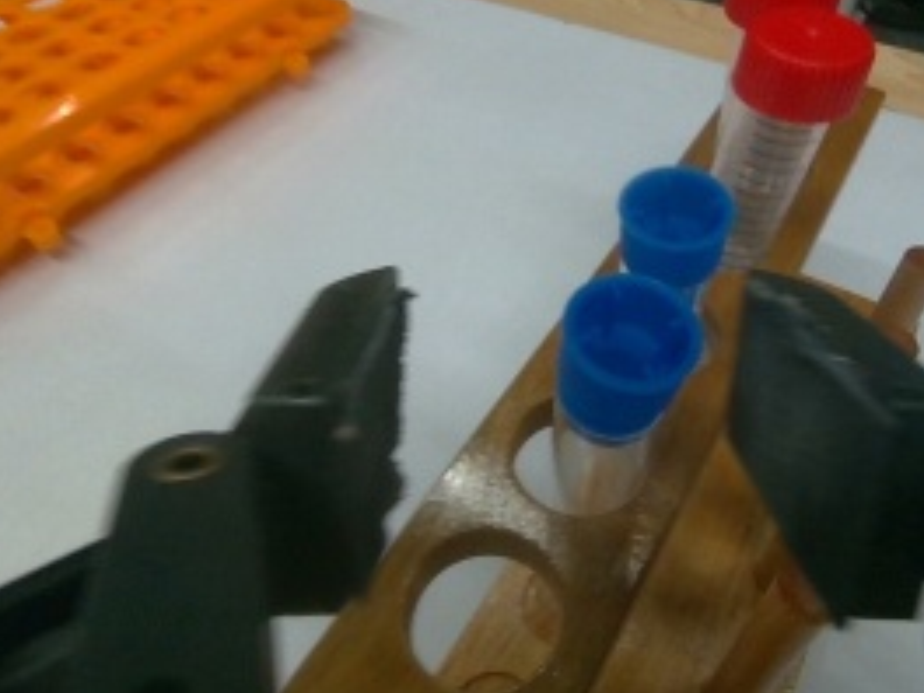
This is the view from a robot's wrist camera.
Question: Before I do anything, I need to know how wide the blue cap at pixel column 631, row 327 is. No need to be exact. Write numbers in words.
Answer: Thirteen millimetres.

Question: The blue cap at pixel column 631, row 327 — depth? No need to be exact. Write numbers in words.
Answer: Seventy-eight millimetres.

